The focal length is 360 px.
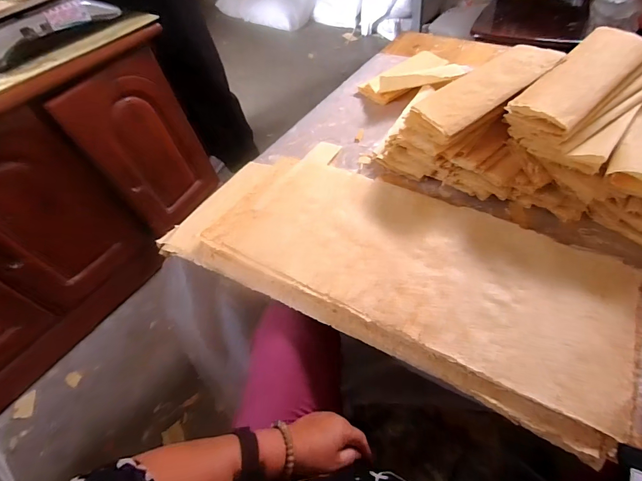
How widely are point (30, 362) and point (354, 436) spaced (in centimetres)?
107.6

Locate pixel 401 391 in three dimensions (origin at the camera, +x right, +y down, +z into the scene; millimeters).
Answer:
(227, 411, 981)

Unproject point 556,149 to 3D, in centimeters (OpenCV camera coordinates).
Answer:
(37.9, -14.7, 52.7)

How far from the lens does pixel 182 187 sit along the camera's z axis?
1258mm

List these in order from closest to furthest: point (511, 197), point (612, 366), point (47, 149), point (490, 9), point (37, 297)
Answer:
1. point (612, 366)
2. point (511, 197)
3. point (47, 149)
4. point (37, 297)
5. point (490, 9)

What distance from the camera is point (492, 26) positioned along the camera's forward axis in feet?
4.873

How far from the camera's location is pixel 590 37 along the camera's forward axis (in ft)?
1.893

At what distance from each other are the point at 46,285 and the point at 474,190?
1.178 meters

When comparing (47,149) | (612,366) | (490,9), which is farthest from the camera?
(490,9)

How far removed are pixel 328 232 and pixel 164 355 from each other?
0.770 metres

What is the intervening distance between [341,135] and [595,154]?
531 millimetres

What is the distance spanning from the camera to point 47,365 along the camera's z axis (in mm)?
1181

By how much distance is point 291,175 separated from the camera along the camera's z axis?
0.754 meters

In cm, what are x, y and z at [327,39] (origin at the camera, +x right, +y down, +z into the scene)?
(5.4, -134.2, 232.1)

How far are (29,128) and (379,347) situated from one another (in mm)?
959

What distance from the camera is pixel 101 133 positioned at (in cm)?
99.6

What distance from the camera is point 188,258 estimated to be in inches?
28.16

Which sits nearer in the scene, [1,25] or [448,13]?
[1,25]

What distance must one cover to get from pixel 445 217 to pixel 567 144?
0.734ft

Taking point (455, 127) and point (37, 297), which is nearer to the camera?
point (455, 127)

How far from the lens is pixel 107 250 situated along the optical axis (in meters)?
1.195

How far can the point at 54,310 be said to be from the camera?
1.149m

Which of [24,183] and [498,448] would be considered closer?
[498,448]
